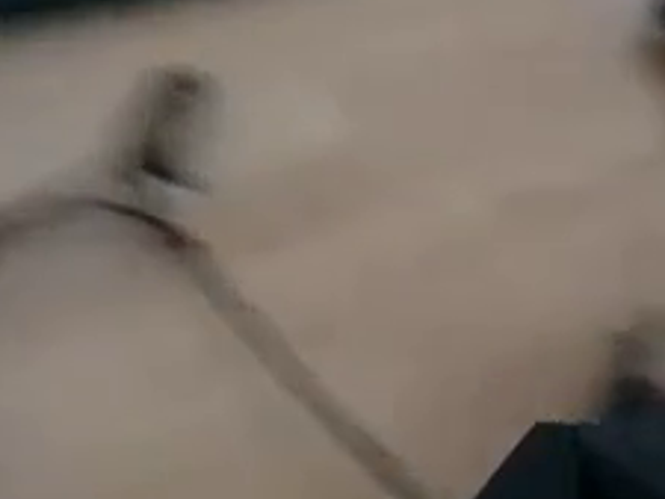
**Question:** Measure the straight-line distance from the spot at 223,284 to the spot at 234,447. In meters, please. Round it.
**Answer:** approx 0.08 meters

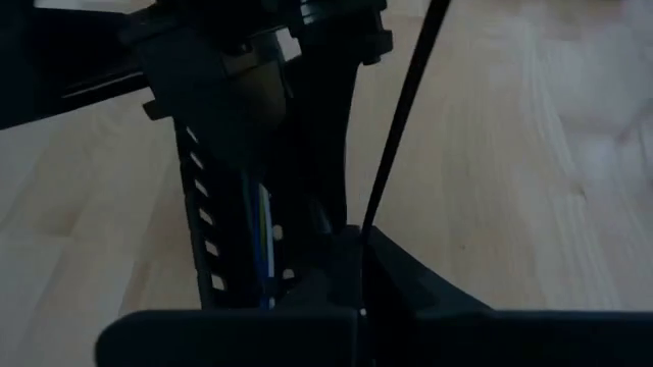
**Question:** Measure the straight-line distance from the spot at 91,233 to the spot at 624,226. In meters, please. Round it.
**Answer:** approx 0.30 meters

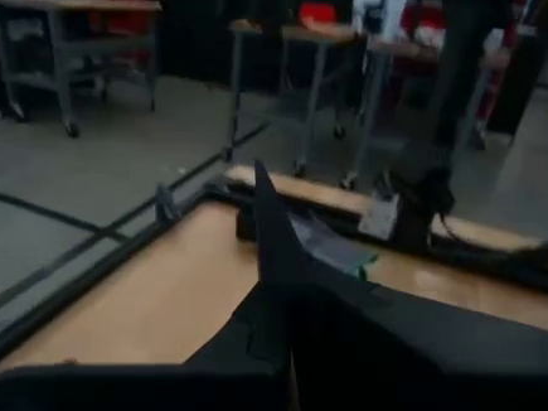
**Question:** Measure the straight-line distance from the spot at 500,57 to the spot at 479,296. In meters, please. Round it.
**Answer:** approx 2.18 meters

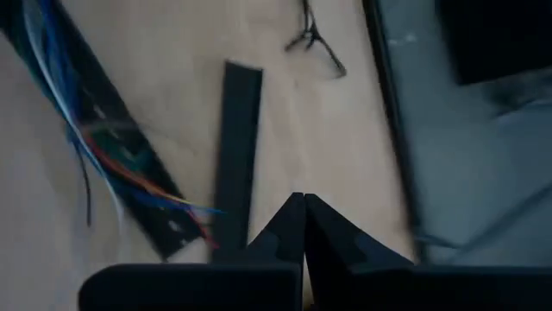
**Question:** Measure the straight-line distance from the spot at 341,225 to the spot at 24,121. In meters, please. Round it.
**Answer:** approx 0.34 meters

